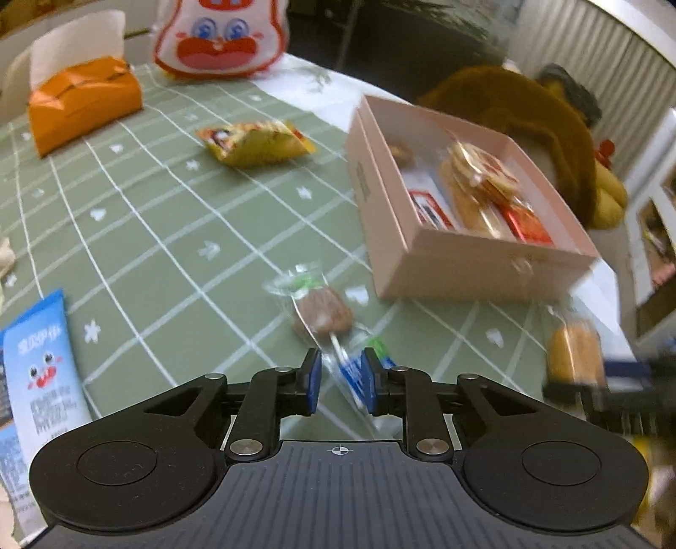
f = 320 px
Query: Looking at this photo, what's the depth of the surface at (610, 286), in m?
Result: 0.308
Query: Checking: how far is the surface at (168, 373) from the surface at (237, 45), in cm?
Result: 44.7
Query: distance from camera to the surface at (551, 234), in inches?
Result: 10.5
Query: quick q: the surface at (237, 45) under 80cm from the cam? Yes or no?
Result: Yes.
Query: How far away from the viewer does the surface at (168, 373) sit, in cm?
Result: 15.3
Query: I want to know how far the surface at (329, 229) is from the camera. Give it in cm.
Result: 24.5
